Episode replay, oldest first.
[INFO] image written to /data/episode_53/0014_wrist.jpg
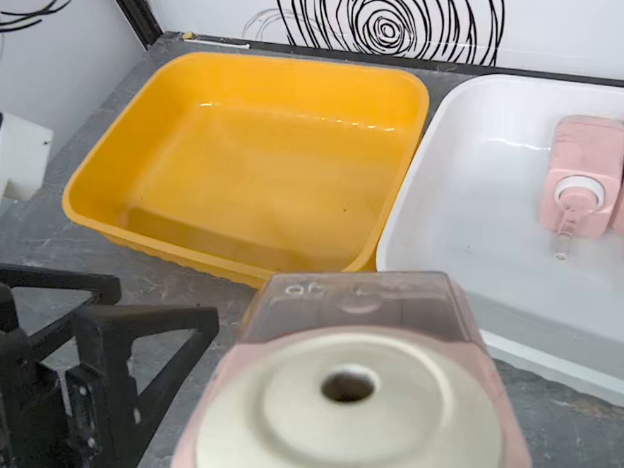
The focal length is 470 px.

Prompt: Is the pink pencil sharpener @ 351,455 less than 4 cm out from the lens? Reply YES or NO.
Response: NO

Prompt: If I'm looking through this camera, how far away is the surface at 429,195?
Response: Roughly 42.6 cm.

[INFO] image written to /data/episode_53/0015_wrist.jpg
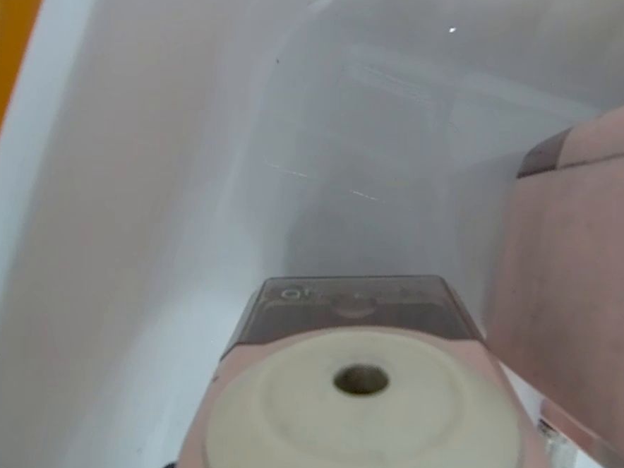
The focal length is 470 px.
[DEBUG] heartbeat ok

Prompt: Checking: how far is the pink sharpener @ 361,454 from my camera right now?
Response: 6.6 cm, roughly.

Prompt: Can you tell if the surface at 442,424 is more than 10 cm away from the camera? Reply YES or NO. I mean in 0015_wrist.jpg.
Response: NO

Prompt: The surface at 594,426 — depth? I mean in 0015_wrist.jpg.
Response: 8.1 cm, roughly.

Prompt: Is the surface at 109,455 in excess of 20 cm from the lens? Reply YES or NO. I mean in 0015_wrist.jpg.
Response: NO

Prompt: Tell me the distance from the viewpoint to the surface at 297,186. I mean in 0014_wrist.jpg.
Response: Looks like 52.4 cm.

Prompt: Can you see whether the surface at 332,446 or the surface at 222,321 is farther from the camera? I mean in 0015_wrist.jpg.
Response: It would be the surface at 222,321.

